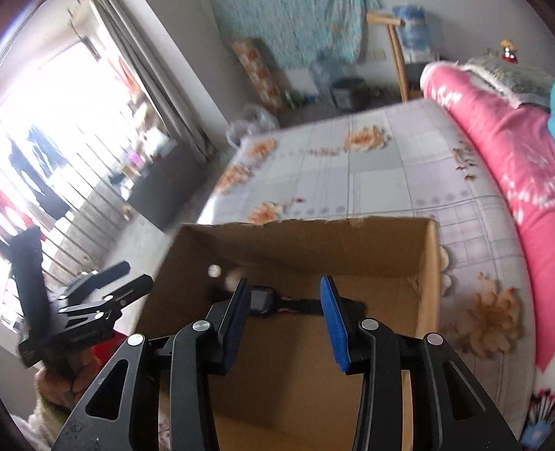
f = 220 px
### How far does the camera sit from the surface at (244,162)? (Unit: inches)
21.3in.

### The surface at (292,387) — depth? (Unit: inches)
7.6in.

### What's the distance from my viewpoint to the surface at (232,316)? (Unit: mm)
83mm.

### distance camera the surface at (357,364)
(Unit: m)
0.061m.

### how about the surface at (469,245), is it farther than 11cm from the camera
Yes.

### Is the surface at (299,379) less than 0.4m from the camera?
Yes.

